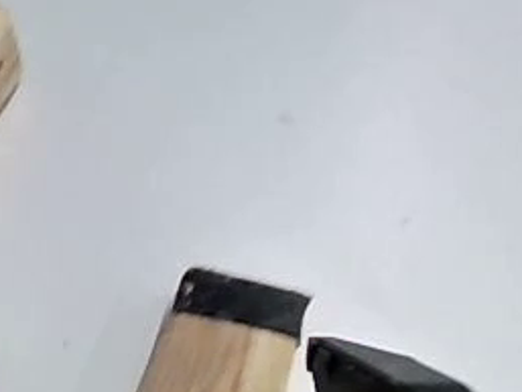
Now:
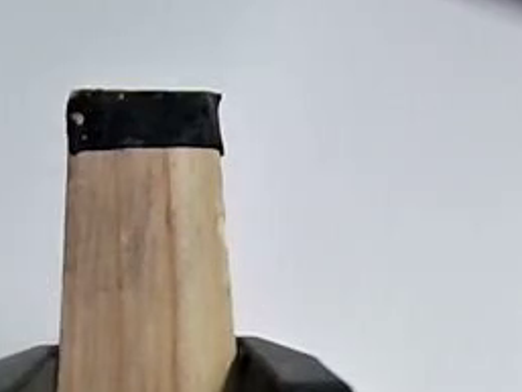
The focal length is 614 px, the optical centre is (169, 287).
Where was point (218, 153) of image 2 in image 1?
moved
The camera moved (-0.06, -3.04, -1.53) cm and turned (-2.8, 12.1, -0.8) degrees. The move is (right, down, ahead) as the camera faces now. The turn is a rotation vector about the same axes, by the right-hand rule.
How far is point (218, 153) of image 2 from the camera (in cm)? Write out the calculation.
Same point in image 1: it moved, so can't triangulate
Estimated depth ≈ 11.4 cm
